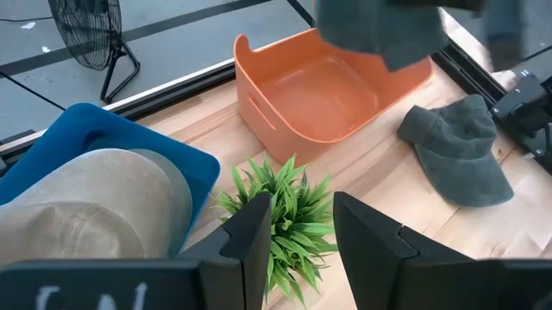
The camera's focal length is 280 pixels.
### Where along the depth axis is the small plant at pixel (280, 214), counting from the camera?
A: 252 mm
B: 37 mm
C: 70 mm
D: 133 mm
A

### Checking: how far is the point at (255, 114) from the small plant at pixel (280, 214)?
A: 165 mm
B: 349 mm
A

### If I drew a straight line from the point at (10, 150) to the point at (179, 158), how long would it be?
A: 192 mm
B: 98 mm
A

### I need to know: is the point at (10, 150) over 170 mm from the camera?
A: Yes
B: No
A

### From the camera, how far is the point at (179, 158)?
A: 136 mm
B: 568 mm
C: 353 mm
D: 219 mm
C

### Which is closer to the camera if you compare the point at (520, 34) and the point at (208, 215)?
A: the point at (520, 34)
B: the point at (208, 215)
A

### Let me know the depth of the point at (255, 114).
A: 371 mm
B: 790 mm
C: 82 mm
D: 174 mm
A

